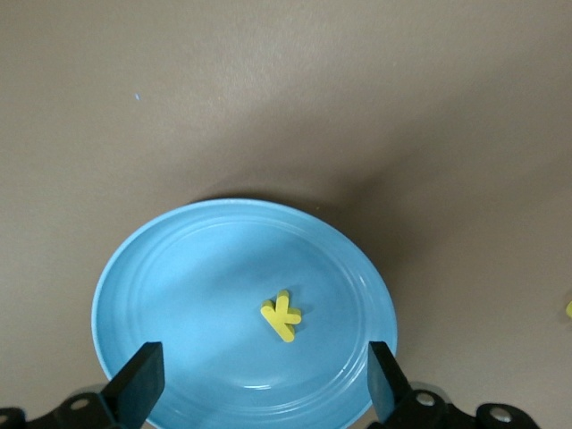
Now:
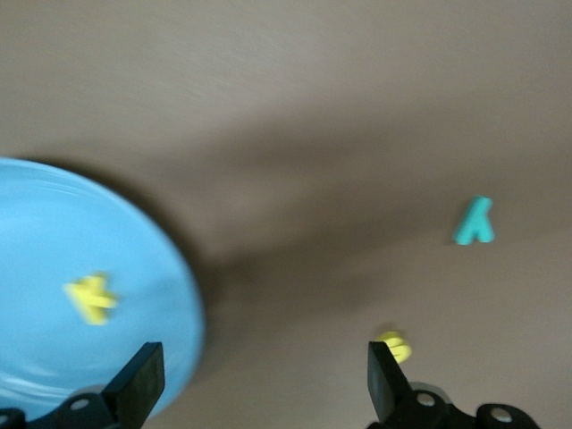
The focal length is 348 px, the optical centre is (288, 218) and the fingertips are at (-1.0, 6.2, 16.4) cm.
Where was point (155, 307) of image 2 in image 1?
[342, 313]
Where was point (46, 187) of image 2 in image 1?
[227, 216]
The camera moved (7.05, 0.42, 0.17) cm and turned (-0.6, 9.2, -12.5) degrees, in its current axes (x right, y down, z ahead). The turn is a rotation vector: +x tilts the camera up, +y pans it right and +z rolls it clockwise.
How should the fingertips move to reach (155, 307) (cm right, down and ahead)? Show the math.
In image 1: (342, 313)
Lens distortion: small
Without the rotation = (342, 313) rotated by (0.6, -9.2, 12.5) degrees = (265, 312)
Disparity in x = 265 − 155 = 110 px
Pixels from centre = 265 − 288 = -23 px
Depth = (focal length × move right − pixels from centre × move ahead) ÷ disparity = (348 × 7.05 − (-23) × 0.17) ÷ 110 = (2453.4 − (-3.91)) ÷ 110 = 2457.31 ÷ 110 = 22.3 cm
Right of the camera = (x − centre x) × depth ÷ focal length = (155 − 288) × 22.3 ÷ 348 = -8.5 cm
Down from the camera = (y − centre y) × depth ÷ focal length = (307 − 218) × 22.3 ÷ 348 = 5.7 cm
Offset = (right, down, depth) − fingertips = (-8.5, 5.7, 22.3) − (-1.0, 6.2, 16.4) = (-7.5, -0.5, 5.9) cm
Would closing now pinch that exact spot? no
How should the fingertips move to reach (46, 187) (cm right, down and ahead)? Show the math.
In image 1: (227, 216)
Lens distortion: small
Without the rotation = (227, 216) rotated by (0.6, -9.2, 12.5) degrees = (170, 192)
Disparity in x = 170 − 46 = 124 px
Pixels from centre = 170 − 288 = -118 px
Depth = (focal length × move right − pixels from centre × move ahead) ÷ disparity = (348 × 7.05 − (-118) × 0.17) ÷ 124 = (2453.4 − (-20.06)) ÷ 124 = 2473.46 ÷ 124 = 19.9 cm
Right of the camera ≈ -14.1 cm
Down from the camera ≈ -1.8 cm
Offset = (right, down, depth) − fingertips = (-14.1, -1.8, 19.9) − (-1.0, 6.2, 16.4) = (-13.1, -8.0, 3.5) cm
Would closing now pinch that exact spot? no
